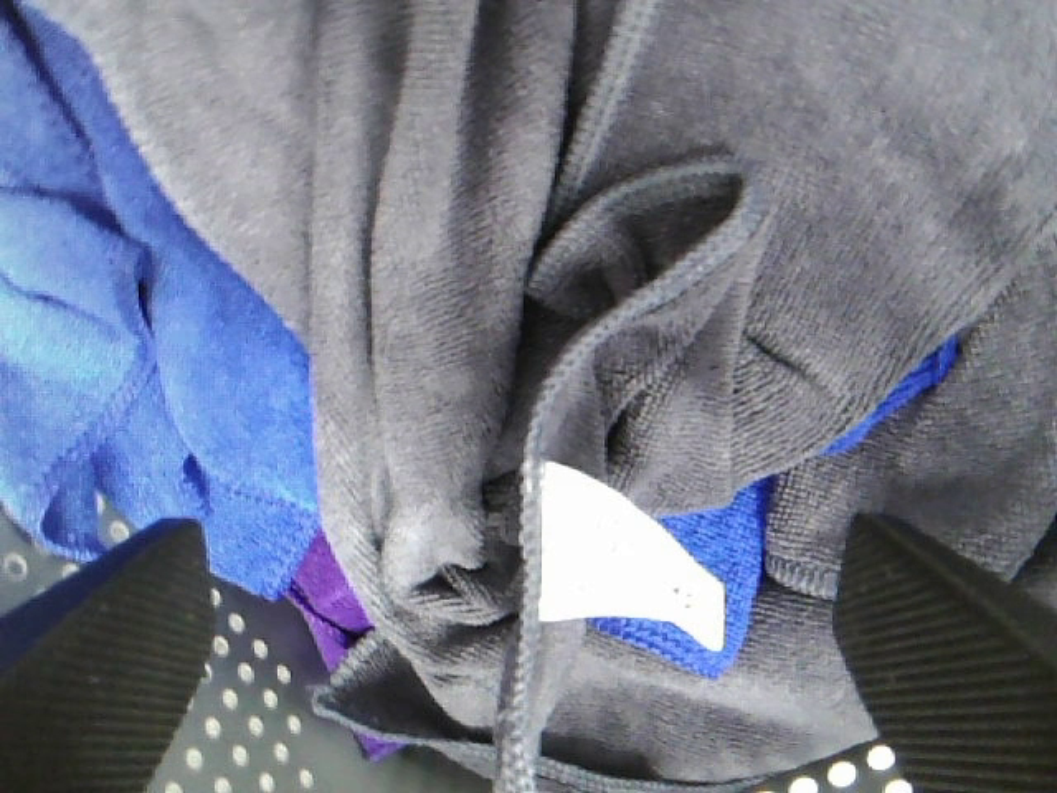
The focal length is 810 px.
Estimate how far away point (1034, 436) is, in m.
0.158
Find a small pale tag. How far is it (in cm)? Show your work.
Location: (615, 562)
Endpoints: (542, 540), (708, 570)
Size in pixels = √((708 − 542)² + (570 − 540)²) = 169 px
Actual size ≈ 2.8 cm
Distance from the camera = focal length × actual size ÷ size in pixels = 810 × 2.8 ÷ 169 = 13.4 cm
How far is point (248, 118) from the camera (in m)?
0.154
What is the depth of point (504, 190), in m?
0.150
